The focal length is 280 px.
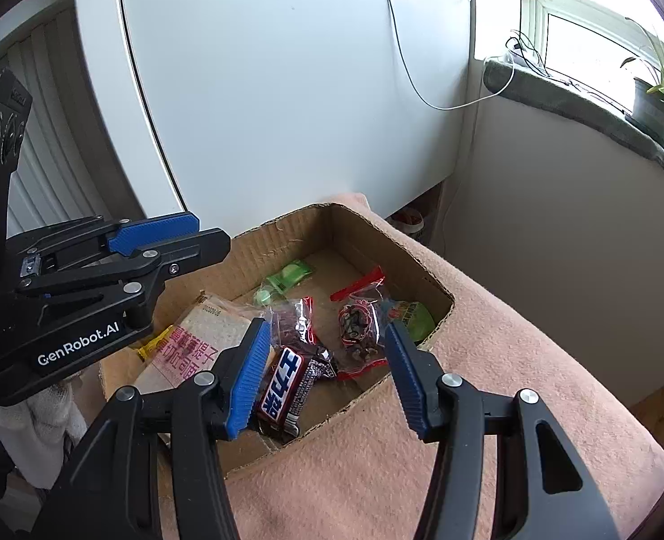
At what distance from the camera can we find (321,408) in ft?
0.620

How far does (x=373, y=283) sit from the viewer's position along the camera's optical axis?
21.6 cm

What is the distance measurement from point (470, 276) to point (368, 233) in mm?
659

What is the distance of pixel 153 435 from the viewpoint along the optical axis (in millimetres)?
63

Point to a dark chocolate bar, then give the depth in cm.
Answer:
[285, 388], 17.1 cm

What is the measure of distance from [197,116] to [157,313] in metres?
0.184

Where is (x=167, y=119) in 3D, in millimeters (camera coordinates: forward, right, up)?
(186, -145, 131)

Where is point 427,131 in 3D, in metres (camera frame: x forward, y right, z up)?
(0.463, 0.185, 0.263)

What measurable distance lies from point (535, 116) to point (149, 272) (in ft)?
2.124

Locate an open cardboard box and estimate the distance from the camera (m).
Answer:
[279, 228], 0.252 m

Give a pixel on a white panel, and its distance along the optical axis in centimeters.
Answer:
(279, 107), 25.7 centimeters

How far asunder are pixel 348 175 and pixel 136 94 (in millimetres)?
309

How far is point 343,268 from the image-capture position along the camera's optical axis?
10.93 inches

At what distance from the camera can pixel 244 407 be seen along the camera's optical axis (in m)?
0.080

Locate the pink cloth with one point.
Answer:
(480, 376)

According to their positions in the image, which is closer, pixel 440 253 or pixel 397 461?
pixel 397 461

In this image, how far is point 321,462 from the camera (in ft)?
0.536

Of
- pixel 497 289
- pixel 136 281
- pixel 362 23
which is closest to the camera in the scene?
pixel 136 281

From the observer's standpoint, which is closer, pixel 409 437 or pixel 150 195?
pixel 409 437

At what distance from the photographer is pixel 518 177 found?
497 millimetres

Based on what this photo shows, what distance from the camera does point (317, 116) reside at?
0.973 ft

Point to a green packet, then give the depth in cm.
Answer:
(288, 278), 26.9 cm
